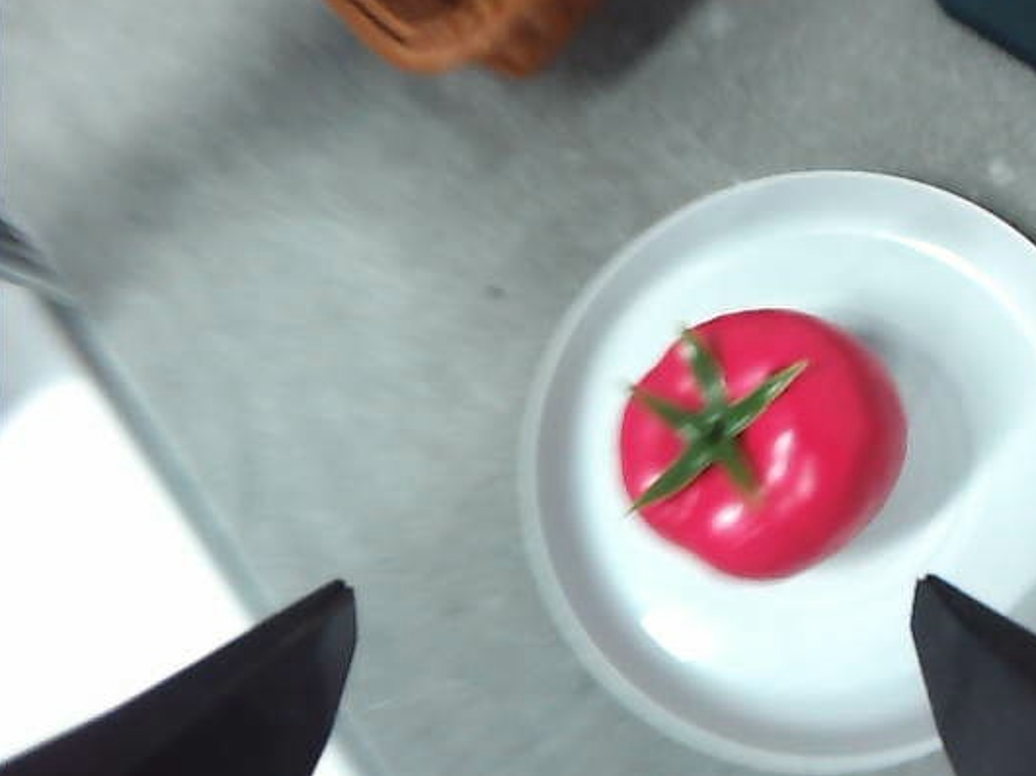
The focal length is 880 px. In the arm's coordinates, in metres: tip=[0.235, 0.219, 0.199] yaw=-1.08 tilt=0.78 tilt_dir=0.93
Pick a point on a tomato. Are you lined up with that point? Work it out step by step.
Tomato: at (761, 443)
Going straight down, the gripper lands at: (839, 652)
Gap right in the image ≈ -0.007 m
Gap up in the image ≈ 0.050 m
Image right, in the arm's axes = (cos(yaw), sin(yaw)) = (cos(-1.08), sin(-1.08)) = (0.471, -0.882)
Image up, in the arm's axes = (-sin(yaw), cos(yaw)) = (0.882, 0.471)
Move = gap right · image right + gap up · image up = -0.007 · (0.471, -0.882) + 0.050 · (0.882, 0.471) = (0.041, 0.030) m
New position = tip + move = (0.235, 0.219) + (0.041, 0.030) = (0.276, 0.249) m
Length of the move = √(0.041² + 0.030²) = 0.051 m
Lined up (within 0.02 m)? 0.051 ≥ 0.02, so no
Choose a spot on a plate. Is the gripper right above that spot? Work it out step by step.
Plate: at (580, 517)
Going straight down, the gripper lands at: (839, 652)
Gap right in the image ≈ -0.085 m
Gap up in the image ≈ 0.044 m
Image right, in the arm's axes = (cos(yaw), sin(yaw)) = (cos(-1.08), sin(-1.08)) = (0.471, -0.882)
Image up, in the arm's axes = (-sin(yaw), cos(yaw)) = (0.882, 0.471)
Move = gap right · image right + gap up · image up = -0.085 · (0.471, -0.882) + 0.044 · (0.882, 0.471) = (-0.001, 0.096) m
New position = tip + move = (0.235, 0.219) + (-0.001, 0.096) = (0.234, 0.315) m
Length of the move = √((-0.001)² + 0.096²) = 0.096 m
Lined up (within 0.02 m)? 0.096 ≥ 0.02, so no
